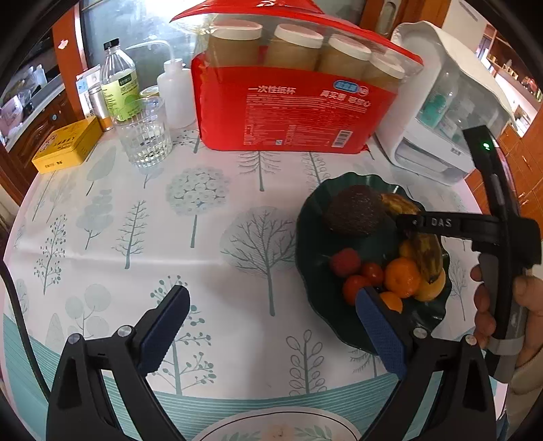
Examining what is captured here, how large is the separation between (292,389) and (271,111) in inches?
12.45

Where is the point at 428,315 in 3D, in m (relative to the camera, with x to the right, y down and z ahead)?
(0.202, 0.109, 0.193)

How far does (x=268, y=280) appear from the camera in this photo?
0.703 ft

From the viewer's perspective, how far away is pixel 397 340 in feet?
0.21

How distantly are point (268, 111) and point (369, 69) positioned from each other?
0.15 meters

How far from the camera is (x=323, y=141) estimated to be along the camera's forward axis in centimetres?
30.1

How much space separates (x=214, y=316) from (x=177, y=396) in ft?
0.33

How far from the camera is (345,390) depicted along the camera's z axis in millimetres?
162

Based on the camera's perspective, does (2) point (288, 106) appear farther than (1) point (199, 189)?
No

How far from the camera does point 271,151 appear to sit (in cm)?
31.1

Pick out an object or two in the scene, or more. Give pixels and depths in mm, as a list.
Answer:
- bench (203,237): 228 mm

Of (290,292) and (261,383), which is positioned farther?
(290,292)

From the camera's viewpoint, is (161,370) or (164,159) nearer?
(161,370)

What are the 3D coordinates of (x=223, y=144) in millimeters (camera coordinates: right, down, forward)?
(-69, -126, 282)

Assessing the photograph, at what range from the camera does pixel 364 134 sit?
0.29m

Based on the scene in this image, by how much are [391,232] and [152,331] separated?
0.29m

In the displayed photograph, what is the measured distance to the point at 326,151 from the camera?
1.060 ft

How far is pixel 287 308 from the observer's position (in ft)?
0.67
